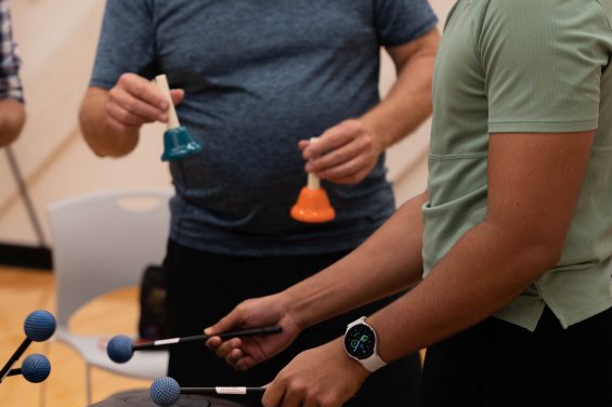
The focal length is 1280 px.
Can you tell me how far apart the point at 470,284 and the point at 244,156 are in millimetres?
891

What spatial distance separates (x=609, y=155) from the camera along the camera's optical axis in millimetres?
1551

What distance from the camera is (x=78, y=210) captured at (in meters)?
3.20

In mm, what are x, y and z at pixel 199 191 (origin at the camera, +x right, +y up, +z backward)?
(-199, 23, -2394)

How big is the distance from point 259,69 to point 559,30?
100cm

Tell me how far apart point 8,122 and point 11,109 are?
0.05 meters

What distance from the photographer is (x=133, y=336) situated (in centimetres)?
450

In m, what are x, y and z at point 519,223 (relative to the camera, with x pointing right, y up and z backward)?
(0.24, -0.02, -1.48)

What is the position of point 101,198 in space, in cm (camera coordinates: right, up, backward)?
(-52, 1, -323)

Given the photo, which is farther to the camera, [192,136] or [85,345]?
[85,345]

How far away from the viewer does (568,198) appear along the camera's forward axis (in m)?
1.48

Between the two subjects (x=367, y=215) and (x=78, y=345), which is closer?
(x=367, y=215)

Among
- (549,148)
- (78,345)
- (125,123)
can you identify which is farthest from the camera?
(78,345)

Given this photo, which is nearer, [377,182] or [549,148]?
[549,148]

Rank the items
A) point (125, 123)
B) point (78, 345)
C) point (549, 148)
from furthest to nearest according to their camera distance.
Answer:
point (78, 345)
point (125, 123)
point (549, 148)

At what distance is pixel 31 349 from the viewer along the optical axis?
4248mm

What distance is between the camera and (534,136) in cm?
145

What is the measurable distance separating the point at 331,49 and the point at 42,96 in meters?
3.36

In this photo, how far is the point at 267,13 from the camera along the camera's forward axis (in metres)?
2.36

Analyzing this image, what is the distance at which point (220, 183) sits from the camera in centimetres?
236

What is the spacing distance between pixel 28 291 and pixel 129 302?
0.48 meters

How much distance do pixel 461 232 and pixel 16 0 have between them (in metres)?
4.28

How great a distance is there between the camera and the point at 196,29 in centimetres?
238
